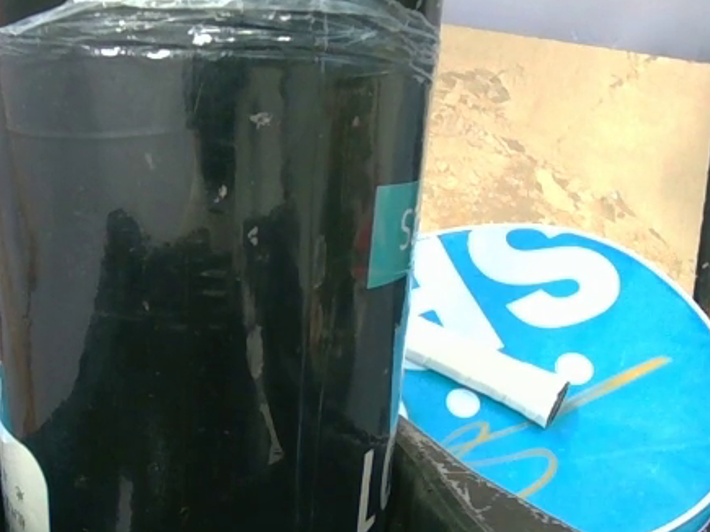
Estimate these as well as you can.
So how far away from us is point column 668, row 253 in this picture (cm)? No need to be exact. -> 53 cm
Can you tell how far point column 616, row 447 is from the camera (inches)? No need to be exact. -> 16 in
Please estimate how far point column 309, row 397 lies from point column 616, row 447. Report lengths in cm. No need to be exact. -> 36 cm
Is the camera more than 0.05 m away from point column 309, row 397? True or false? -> true
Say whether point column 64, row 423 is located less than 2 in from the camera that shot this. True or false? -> false
